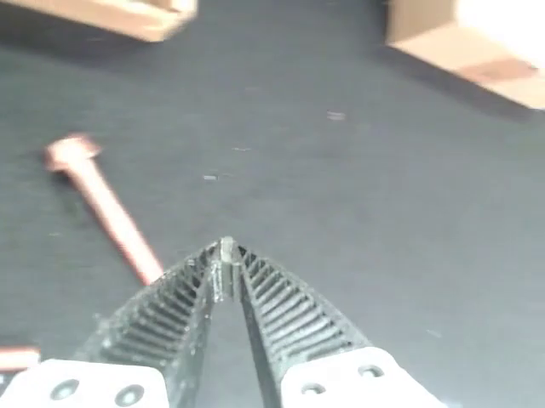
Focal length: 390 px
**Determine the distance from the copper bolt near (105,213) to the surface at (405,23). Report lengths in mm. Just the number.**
207

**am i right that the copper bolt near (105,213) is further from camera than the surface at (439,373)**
no

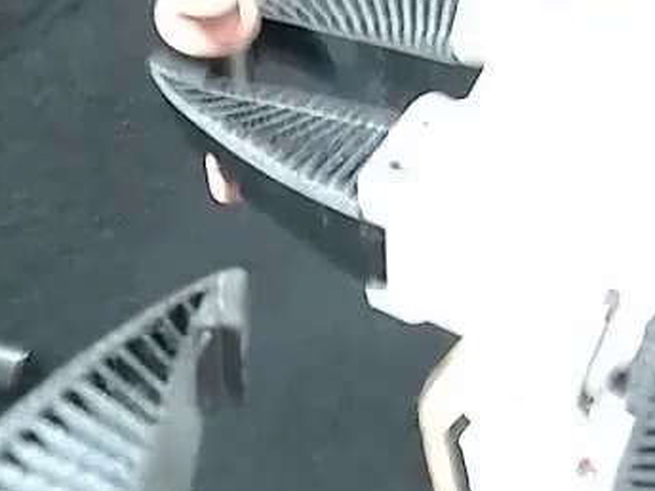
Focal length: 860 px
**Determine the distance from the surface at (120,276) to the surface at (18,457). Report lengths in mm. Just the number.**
237

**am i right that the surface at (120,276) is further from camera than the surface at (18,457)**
yes

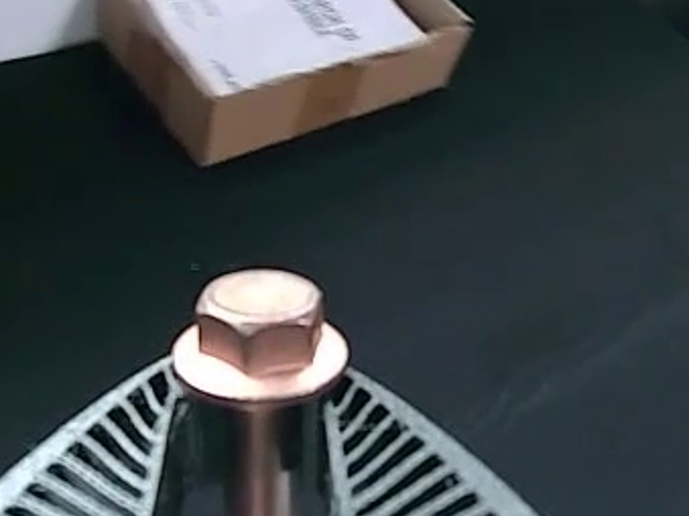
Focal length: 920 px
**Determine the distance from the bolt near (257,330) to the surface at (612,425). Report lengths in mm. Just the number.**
401

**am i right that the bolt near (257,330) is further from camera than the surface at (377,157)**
no

